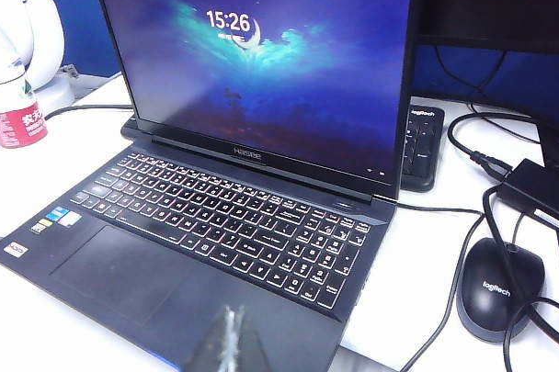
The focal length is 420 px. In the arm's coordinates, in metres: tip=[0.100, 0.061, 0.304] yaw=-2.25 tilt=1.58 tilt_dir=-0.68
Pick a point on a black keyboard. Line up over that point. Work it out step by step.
Black keyboard: pixel (292, 247)
Spot straight below the gripper: below the image
Error right in the image ≈ 0.011 m
Error up in the image ≈ 0.236 m
Image right, in the arm's axes = (cos(yaw), sin(yaw)) = (cos(-2.25), sin(-2.25)) = (-0.628, -0.778)
Image up, in the arm's axes = (-sin(yaw), cos(yaw)) = (0.778, -0.628)
Move = error right × image right + error up × image up = 0.011 × (-0.628, -0.778) + 0.236 × (0.778, -0.628) = (0.177, -0.157) m
New position = tip + move = (0.100, 0.061) + (0.177, -0.157) = (0.277, -0.096) m
Distance to move = √(0.177² + (-0.157)²) = 0.237 m
Lined up already (within 0.02 m)? 0.237 ≥ 0.02, so no
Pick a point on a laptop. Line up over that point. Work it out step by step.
Laptop: pixel (247, 202)
Spot straight below the gripper: below the image
Error right in the image ≈ -0.038 m
Error up in the image ≈ 0.305 m
Image right, in the arm's axes = (cos(yaw), sin(yaw)) = (cos(-2.25), sin(-2.25)) = (-0.628, -0.778)
Image up, in the arm's axes = (-sin(yaw), cos(yaw)) = (0.778, -0.628)
Move = error right × image right + error up × image up = -0.038 × (-0.628, -0.778) + 0.305 × (0.778, -0.628) = (0.261, -0.162) m
New position = tip + move = (0.100, 0.061) + (0.261, -0.162) = (0.361, -0.101) m
Distance to move = √(0.261² + (-0.162)²) = 0.307 m
Lined up already (within 0.02 m)? 0.307 ≥ 0.02, so no
